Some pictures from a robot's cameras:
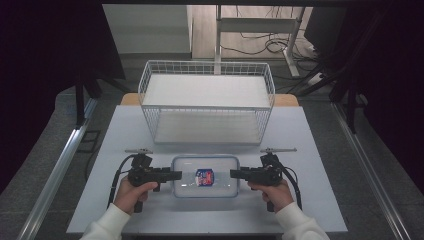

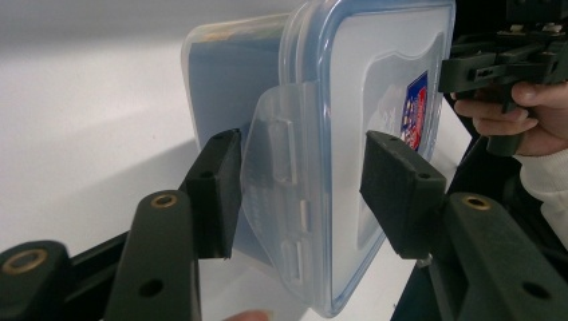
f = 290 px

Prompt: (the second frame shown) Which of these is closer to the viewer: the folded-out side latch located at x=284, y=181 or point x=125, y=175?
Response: folded-out side latch located at x=284, y=181

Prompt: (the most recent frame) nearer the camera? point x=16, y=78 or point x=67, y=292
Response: point x=67, y=292

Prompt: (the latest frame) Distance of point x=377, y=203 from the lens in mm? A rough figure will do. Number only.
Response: 99

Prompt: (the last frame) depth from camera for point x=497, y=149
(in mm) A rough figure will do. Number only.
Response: 279

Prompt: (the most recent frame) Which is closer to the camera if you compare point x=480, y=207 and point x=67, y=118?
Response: point x=480, y=207

